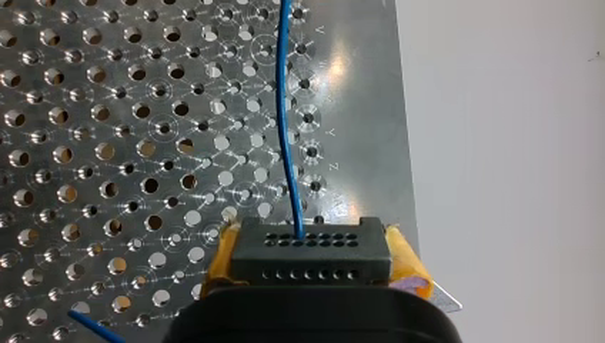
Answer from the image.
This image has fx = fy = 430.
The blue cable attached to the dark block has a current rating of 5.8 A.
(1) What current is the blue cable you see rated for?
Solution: 5.8 A
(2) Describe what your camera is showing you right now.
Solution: A dark grey block with rows of holes sits between yellow-orange gripper fingers, with a blue cable running up from it and a perforated metal plate marked with letters below.
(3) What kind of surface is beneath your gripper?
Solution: A metal board with many holes
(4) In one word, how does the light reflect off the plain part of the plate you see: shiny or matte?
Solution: Shiny
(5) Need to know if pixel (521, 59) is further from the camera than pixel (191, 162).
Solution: Yes.
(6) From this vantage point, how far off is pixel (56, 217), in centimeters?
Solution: The depth of pixel (56, 217) is 21.9 cm.
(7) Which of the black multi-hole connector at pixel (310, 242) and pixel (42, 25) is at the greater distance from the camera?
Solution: Depth comparison of the black multi-hole connector at pixel (310, 242) and pixel (42, 25): the farther is pixel (42, 25).
